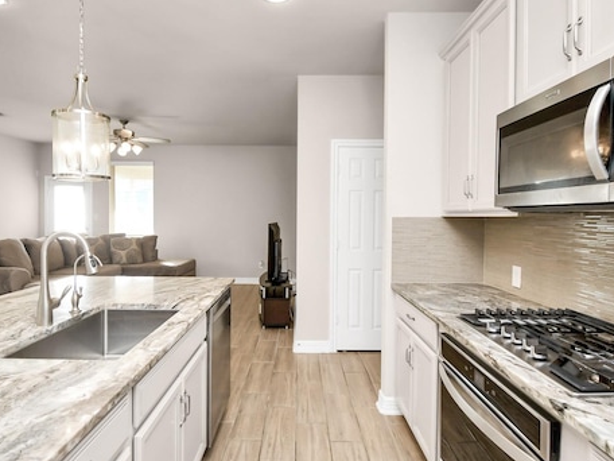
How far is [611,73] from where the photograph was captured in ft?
3.55

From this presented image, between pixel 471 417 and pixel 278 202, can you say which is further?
pixel 278 202

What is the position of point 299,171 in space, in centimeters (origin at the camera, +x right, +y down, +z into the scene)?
(-8, -58, 361)

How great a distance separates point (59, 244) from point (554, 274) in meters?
6.38

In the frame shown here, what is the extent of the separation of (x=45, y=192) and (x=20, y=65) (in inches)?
177

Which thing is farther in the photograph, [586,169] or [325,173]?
[325,173]

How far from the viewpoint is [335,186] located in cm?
363

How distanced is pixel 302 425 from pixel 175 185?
5.89 metres

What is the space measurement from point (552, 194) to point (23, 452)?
1.63 m

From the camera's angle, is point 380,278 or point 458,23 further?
point 380,278

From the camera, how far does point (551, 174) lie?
1.37m

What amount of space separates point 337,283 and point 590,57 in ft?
9.04

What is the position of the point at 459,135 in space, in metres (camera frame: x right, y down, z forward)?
(0.91, -0.57, 2.23)

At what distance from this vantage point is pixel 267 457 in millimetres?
2077

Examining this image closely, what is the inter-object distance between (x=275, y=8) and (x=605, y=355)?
252 cm

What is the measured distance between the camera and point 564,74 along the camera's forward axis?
4.40ft

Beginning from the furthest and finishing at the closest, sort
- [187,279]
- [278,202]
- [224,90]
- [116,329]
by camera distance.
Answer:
1. [278,202]
2. [224,90]
3. [187,279]
4. [116,329]

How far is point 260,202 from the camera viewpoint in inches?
289

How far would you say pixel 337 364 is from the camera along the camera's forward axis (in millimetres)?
3387

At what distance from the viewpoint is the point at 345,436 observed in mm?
2296

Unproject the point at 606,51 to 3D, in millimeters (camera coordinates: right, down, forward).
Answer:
(917, -549, 1151)

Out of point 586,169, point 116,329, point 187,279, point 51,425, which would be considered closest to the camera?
point 51,425

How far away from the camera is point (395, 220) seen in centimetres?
254
